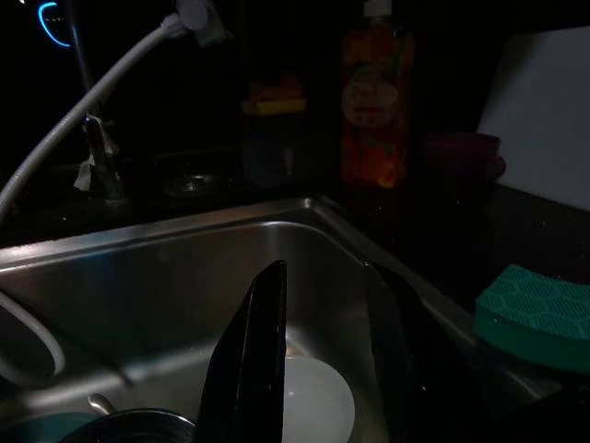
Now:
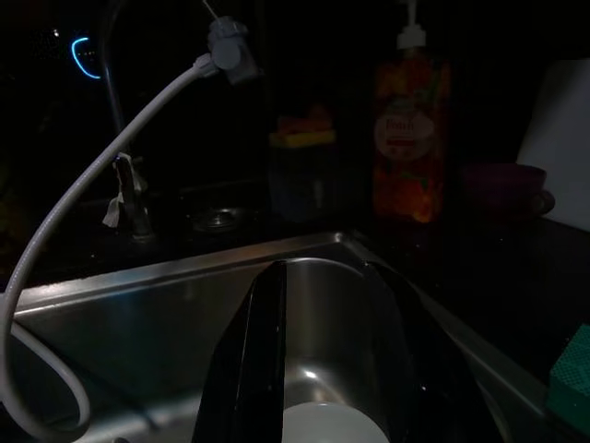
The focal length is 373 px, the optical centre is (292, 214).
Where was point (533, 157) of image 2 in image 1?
[490, 126]
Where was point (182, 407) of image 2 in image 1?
[158, 365]
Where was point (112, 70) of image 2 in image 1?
[80, 31]
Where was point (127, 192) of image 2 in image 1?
[98, 155]
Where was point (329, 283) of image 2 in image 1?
[298, 246]
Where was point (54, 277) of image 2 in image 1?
[26, 238]
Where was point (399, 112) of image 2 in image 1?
[365, 79]
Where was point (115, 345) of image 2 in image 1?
[89, 305]
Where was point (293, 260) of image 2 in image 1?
[264, 224]
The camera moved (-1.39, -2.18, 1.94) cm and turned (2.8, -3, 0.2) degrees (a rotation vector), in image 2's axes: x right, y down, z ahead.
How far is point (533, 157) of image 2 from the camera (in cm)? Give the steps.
In image 1: (490, 126)
Lens distortion: small
Corrected for the turn = (490, 126) rotated by (-2.8, 3, -0.2) degrees = (513, 142)
Disparity in x = 513 - 533 = -20 px
Pixels from centre = 513 - 292 = 221 px
Depth = (focal length * move right - pixels from centre * move ahead) / disparity = (373 * (-1.39) - 221 * 1.94) / (-20) = (-518.47 - 428.74) / (-20) = -947.21 / (-20) = 47.4 cm
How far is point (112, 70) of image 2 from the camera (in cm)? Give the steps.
In image 1: (80, 31)
Lens distortion: small
Corrected for the turn = (80, 31) rotated by (-2.8, 3, -0.2) degrees = (109, 58)
Disparity in y = 58 - 70 = -12 px
Pixels from centre = 58 - 214 = -156 px
Depth = (focal length * move down - pixels from centre * move ahead) / disparity = (373 * (-2.18) - (-156) * 1.94) / (-12) = (-813.14 - (-302.64)) / (-12) = -510.5 / (-12) = 42.5 cm
